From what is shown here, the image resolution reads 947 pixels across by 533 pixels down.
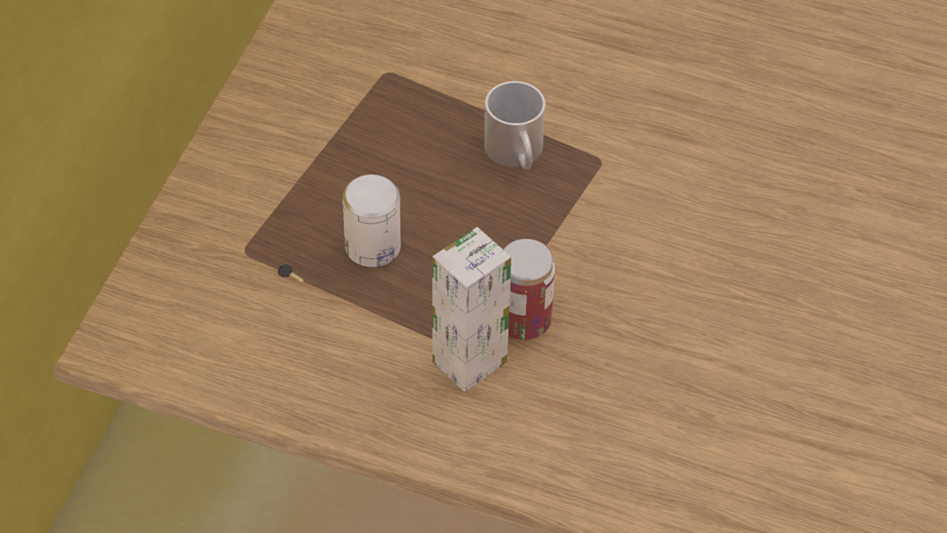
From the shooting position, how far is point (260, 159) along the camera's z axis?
3.146m

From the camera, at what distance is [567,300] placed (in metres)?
2.998

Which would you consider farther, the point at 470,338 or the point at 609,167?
the point at 609,167

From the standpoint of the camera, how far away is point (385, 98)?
322.0 cm

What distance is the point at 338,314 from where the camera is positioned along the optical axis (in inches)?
117.27

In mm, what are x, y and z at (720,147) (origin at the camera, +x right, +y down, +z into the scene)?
(343, -165, 3171)

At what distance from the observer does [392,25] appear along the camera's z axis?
3.312 m

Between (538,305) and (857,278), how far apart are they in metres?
0.449

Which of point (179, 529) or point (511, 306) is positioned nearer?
point (511, 306)

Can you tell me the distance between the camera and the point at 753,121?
320.4cm

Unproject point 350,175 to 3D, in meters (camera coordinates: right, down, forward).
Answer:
(-0.169, -0.125, 3.129)

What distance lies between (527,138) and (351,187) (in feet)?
0.868

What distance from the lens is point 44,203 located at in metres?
3.173

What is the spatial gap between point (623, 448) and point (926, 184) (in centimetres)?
62.0

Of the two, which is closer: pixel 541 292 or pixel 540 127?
pixel 541 292

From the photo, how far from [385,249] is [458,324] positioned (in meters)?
0.235

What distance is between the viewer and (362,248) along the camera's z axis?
2995 millimetres
